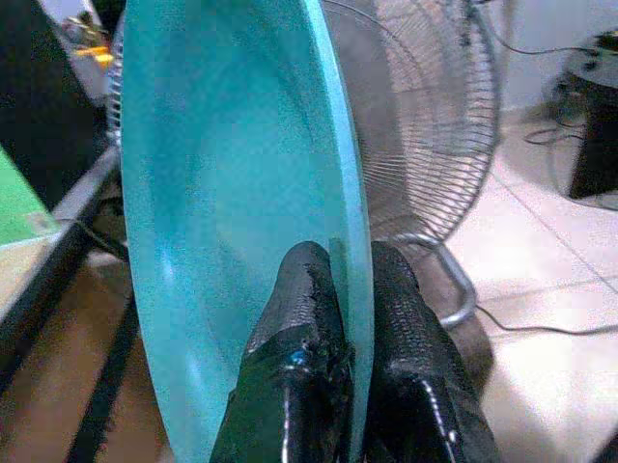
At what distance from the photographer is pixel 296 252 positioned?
0.277 ft

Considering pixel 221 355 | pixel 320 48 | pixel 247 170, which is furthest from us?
pixel 221 355

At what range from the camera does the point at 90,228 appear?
45.8cm

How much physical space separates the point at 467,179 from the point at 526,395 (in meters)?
0.65

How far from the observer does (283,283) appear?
0.07 metres

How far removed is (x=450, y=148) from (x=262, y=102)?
0.39 m

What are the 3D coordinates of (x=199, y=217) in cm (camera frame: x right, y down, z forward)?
(-5.1, -0.4, 18.2)

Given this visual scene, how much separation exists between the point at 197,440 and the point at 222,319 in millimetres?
59

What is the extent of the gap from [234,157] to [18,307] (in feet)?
1.03

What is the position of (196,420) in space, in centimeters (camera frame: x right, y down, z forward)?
(-5.4, 9.2, 18.6)

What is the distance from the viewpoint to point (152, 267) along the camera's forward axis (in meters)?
0.21

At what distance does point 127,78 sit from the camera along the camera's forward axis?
16.1 cm

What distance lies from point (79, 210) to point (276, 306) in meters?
0.45

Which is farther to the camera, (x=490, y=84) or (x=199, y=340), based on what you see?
(x=490, y=84)

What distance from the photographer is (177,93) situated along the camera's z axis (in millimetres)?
160

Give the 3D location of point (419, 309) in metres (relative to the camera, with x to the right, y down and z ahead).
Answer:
(0.019, 0.014, 0.067)

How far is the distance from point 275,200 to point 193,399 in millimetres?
123

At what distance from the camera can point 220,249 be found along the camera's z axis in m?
0.17

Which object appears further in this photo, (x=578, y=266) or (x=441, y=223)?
(x=578, y=266)

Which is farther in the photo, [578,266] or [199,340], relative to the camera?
[578,266]

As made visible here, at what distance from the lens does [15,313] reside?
0.33 metres

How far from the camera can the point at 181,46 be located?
14.2 cm

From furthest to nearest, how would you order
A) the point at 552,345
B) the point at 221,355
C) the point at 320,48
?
the point at 552,345 → the point at 221,355 → the point at 320,48
